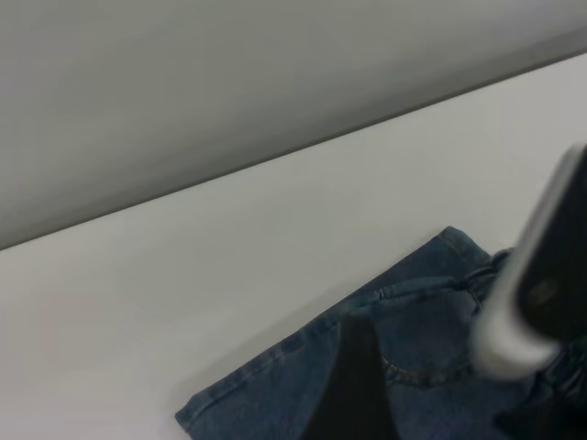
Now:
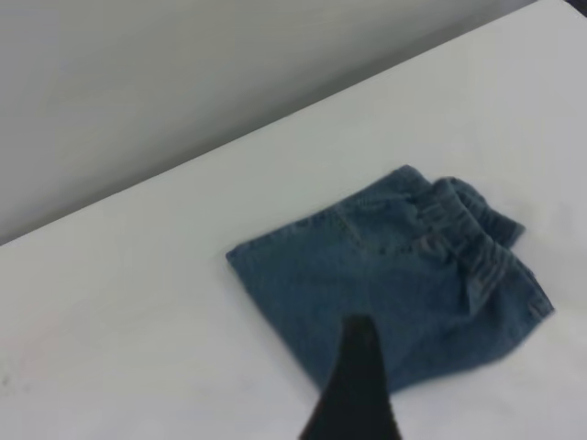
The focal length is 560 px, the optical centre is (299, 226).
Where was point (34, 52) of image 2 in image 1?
out of view
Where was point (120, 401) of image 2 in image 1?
out of view
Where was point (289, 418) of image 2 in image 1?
out of view
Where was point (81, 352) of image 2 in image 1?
out of view
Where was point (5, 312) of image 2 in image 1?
out of view
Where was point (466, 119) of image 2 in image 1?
out of view
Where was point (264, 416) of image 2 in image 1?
out of view
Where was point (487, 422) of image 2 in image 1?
out of view
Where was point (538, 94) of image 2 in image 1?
out of view
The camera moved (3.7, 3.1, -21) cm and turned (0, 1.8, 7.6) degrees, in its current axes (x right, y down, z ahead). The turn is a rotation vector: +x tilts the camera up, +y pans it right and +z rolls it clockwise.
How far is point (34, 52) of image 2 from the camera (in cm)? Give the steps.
In image 1: out of view, so can't triangulate
Depth ≈ 44.6 cm
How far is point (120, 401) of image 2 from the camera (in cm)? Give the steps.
In image 1: out of view, so can't triangulate
Depth ≈ 45.4 cm
